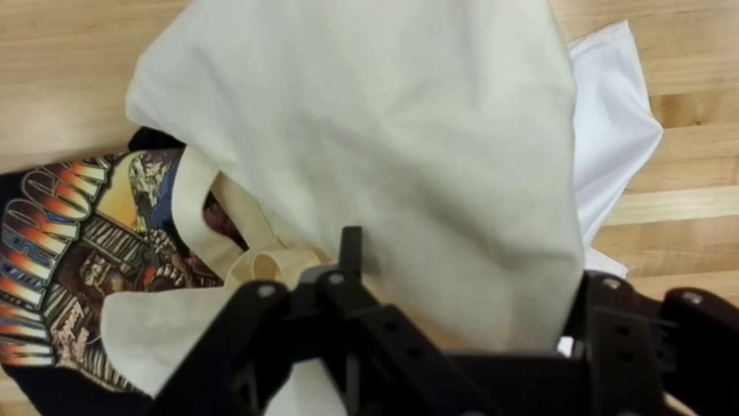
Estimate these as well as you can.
What depth does the camera see point 482,78 at? Measure in m. Leave out the unit. 0.131
What depth would a depth sensor at the camera report for point 329,204? Measure in m. Leave out the unit. 0.167
Could you estimate how far point 493,58 is from the camera? Measure in m. Leave out the unit. 0.131
What depth would a depth sensor at the camera report for point 86,185? Measure in m. Leave out the unit. 0.298
So is point 361,165 further from the camera than 0.07 meters, would you say? Yes.
If I'm looking through this camera, how far away is point 627,214? Measure in m. Leave out the unit. 0.347
